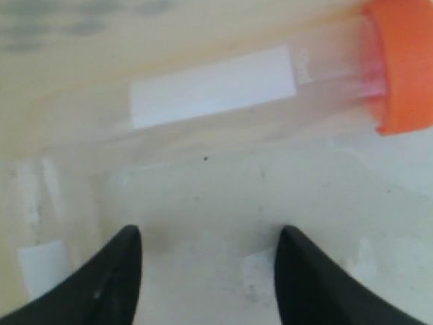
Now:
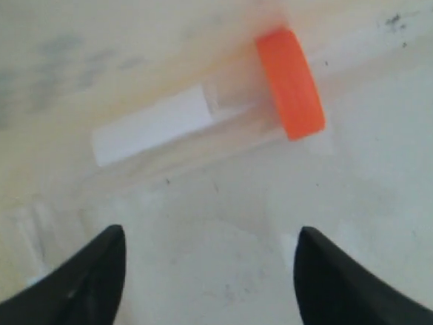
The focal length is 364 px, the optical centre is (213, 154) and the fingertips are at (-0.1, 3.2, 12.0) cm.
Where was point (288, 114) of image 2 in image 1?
[402, 99]
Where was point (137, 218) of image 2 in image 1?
[160, 196]
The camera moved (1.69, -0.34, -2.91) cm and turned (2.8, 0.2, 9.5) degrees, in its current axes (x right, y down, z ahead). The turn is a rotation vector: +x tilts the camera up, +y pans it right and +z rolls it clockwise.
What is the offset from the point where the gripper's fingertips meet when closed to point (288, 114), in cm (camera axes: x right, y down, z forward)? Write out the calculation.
Same point in image 1: (402, 99)
Lens distortion: small
With the camera's turn undone = (402, 99) rotated by (-2.8, -0.2, -9.5) degrees = (389, 87)
Parallax in x = 389 - 288 = 101 px
Pixels from centre = 389 - 213 = 176 px
Depth = (focal length · move right - pixels from centre · move ahead) / parallax = (364 · 1.69 - 176 · (-2.91)) / 101 = (615.16 - (-512.16)) / 101 = 1127.32 / 101 = 11.2 cm
Right of the camera = (x - centre x) · depth / focal length = (288 - 213) · 11.2 / 364 = 2.3 cm
Down from the camera = (y - centre y) · depth / focal length = (114 - 154) · 11.2 / 364 = -1.2 cm
Offset = (right, down, depth) - fingertips = (2.3, -1.2, 11.2) - (-0.1, 3.2, 12.0) = (2.4, -4.4, -0.8) cm
Would closing now pinch that exact spot? no
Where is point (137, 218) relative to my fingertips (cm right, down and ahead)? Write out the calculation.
Same point in image 1: (160, 196)
Lens distortion: small
With the camera's turn undone = (160, 196) rotated by (-2.8, -0.2, -9.5) degrees = (168, 222)
Parallax in x = 168 - 137 = 31 px
Pixels from centre = 168 - 213 = -45 px
Depth = (focal length · move right - pixels from centre · move ahead) / parallax = (364 · 1.69 - (-45) · (-2.91)) / 31 = (615.16 - 130.95) / 31 = 484.21 / 31 = 15.6 cm
Right of the camera = (x - centre x) · depth / focal length = (137 - 213) · 15.6 / 364 = -3.3 cm
Down from the camera = (y - centre y) · depth / focal length = (218 - 154) · 15.6 / 364 = 2.7 cm
Offset = (right, down, depth) - fingertips = (-3.3, 2.7, 15.6) - (-0.1, 3.2, 12.0) = (-3.2, -0.5, 3.6) cm
Would closing now pinch that exact spot? no
